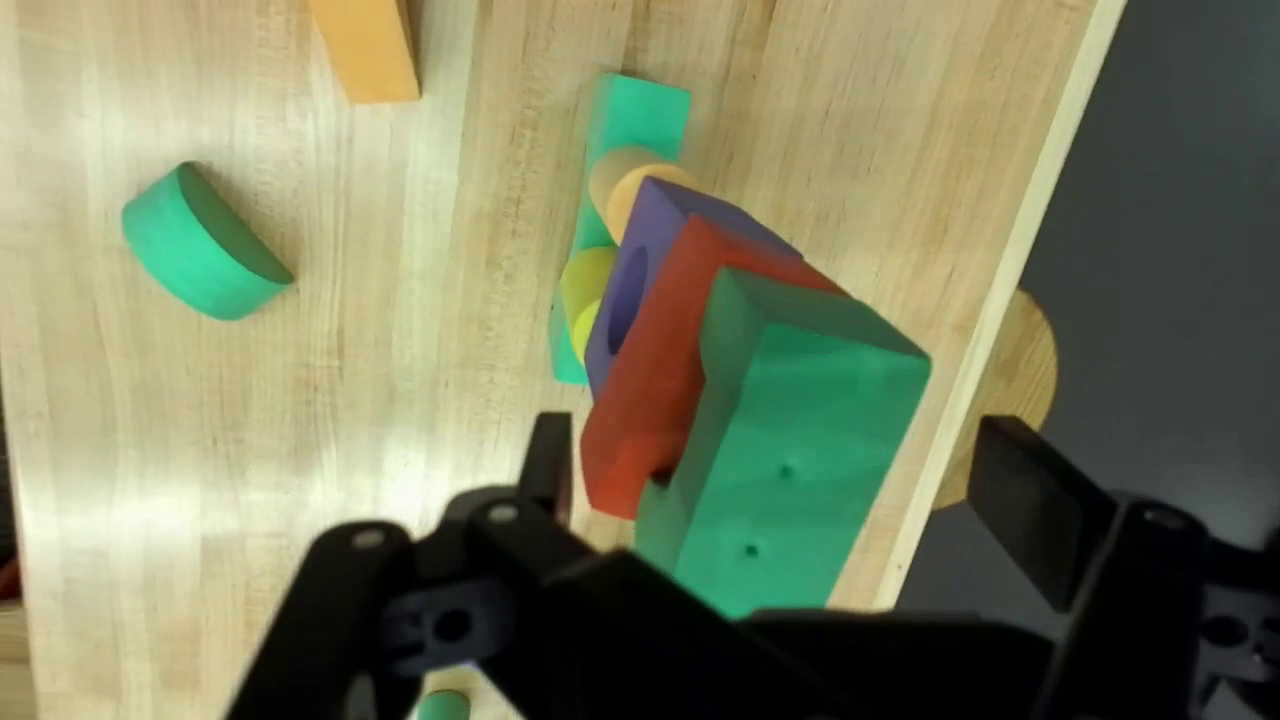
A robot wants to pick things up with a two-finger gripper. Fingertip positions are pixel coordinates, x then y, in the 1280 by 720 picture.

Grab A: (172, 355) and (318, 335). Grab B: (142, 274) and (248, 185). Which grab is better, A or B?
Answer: B

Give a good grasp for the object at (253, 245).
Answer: [[132, 184], [281, 305]]

